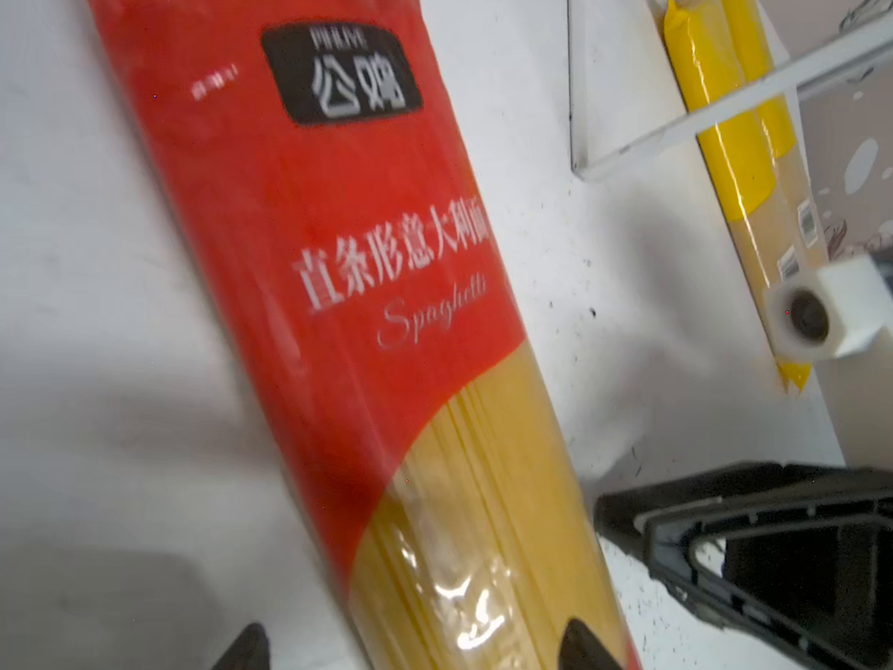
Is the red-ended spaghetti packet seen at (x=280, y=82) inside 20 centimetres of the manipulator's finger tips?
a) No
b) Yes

b

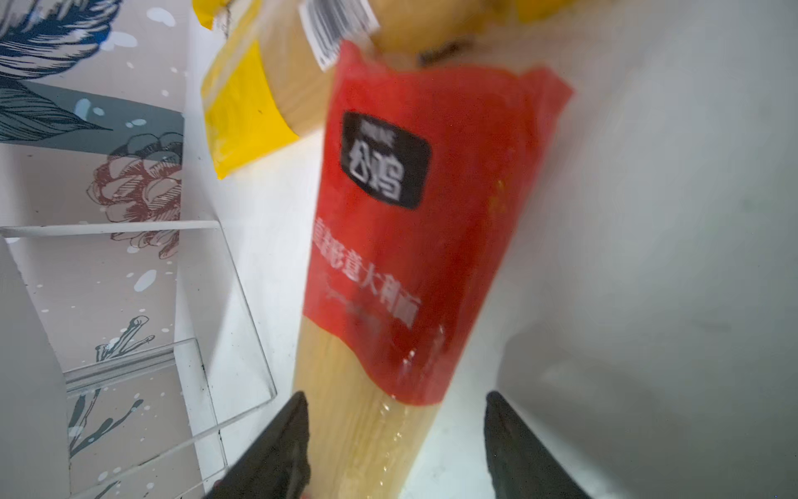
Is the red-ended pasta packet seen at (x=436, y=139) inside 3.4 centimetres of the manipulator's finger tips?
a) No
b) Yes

a

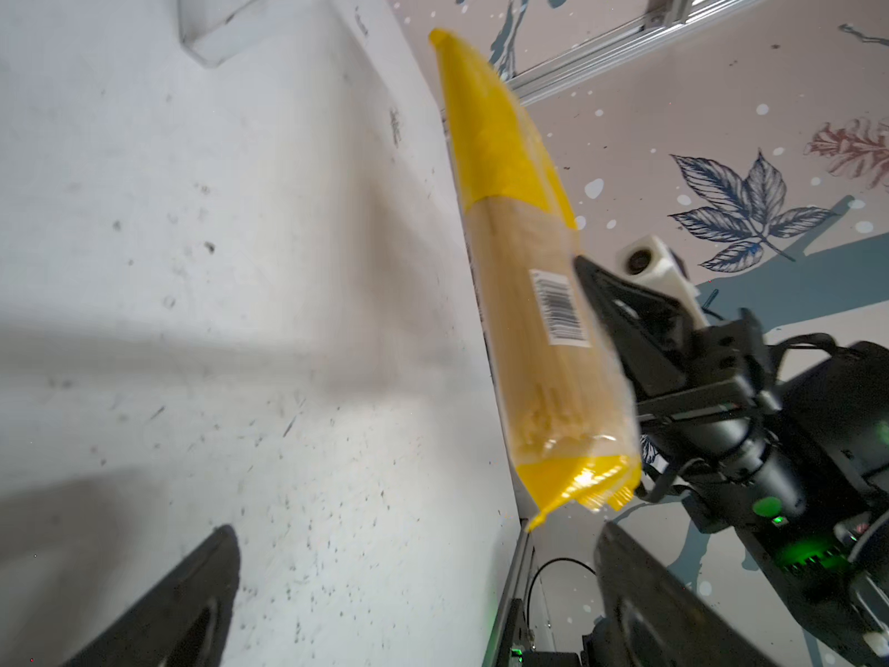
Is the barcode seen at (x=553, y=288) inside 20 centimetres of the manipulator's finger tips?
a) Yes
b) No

a

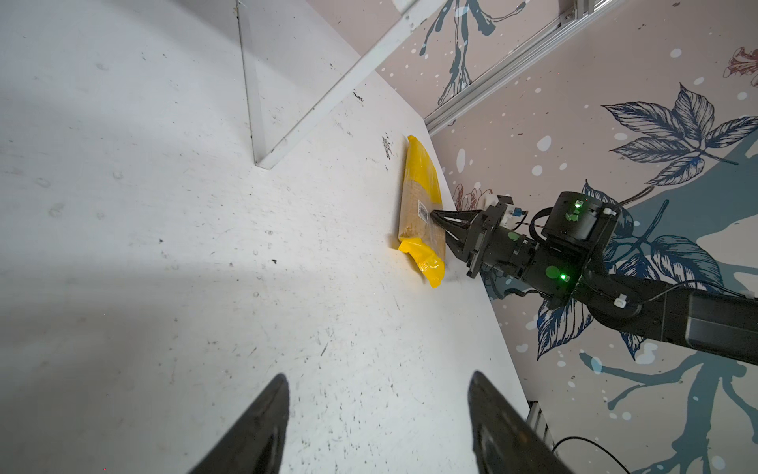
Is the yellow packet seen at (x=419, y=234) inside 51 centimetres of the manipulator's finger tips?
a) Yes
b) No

a

